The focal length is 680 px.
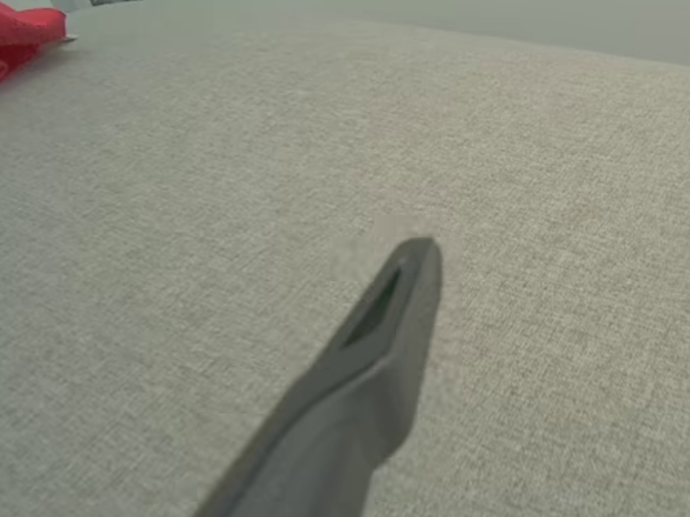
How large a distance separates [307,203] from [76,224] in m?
0.09

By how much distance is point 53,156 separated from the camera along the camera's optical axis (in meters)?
0.36

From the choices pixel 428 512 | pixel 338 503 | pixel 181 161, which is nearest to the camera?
pixel 338 503

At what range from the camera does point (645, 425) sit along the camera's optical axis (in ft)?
0.54

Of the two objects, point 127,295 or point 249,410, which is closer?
point 249,410

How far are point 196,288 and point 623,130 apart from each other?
17.8cm

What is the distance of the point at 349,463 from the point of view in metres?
0.08

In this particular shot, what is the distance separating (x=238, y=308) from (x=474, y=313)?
3.05 inches

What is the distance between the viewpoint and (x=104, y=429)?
21.8 cm

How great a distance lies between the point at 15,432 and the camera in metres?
0.23

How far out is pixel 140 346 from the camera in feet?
0.79

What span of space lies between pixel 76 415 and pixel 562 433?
13.8 centimetres

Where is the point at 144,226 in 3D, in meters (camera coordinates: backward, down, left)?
(-0.293, -0.013, 0.073)

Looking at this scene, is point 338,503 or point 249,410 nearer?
point 338,503

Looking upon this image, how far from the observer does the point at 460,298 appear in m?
0.22

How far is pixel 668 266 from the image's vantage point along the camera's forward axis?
202 millimetres

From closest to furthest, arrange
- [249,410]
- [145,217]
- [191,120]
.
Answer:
[249,410] < [145,217] < [191,120]

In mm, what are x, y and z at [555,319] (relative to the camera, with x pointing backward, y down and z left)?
(-199, 19, -62)

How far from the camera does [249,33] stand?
46.3cm

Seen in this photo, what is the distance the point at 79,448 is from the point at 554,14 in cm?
60.4

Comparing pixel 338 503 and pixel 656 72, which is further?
pixel 656 72

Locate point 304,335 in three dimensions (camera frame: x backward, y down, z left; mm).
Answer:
(-223, 24, 11)

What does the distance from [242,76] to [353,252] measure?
0.607 ft
